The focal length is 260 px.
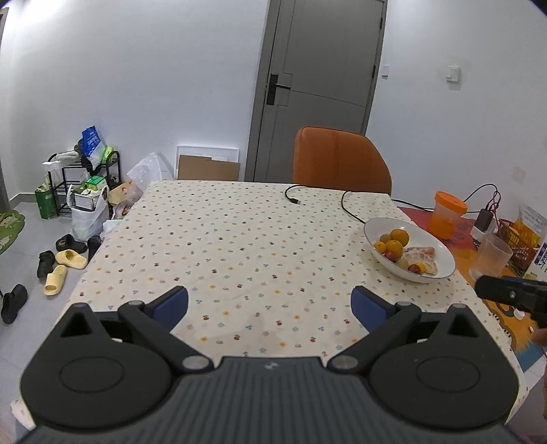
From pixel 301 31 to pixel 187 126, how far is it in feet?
3.556

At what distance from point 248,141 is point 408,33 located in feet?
4.672

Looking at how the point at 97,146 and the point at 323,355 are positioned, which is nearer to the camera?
the point at 323,355

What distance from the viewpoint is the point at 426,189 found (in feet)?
3.933

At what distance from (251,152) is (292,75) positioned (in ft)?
2.125

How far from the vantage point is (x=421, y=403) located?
3.9 cm

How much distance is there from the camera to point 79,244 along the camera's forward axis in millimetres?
1365

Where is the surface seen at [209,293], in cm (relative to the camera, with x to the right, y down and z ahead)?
(-8.2, 8.7, 32.3)

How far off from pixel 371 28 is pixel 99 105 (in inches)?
84.65

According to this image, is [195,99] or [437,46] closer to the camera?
[437,46]

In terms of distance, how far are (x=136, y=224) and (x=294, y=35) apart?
171.3 centimetres

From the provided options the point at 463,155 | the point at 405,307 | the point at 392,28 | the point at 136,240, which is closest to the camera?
the point at 405,307

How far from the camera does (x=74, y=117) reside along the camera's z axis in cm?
141.4

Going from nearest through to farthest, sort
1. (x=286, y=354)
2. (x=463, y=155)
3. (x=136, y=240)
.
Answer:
(x=286, y=354)
(x=136, y=240)
(x=463, y=155)

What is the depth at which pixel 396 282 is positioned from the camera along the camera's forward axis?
396mm

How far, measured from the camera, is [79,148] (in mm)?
1425

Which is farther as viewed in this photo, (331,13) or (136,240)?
(331,13)

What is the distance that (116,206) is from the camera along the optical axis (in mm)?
1578

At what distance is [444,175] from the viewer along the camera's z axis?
1.058m

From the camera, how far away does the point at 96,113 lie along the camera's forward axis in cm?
145.4

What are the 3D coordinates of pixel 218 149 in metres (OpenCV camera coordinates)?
(-0.382, -0.574, 1.766)

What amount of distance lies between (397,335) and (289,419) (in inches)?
1.94

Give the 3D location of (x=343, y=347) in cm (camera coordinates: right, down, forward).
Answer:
(8.6, 14.2, 27.1)
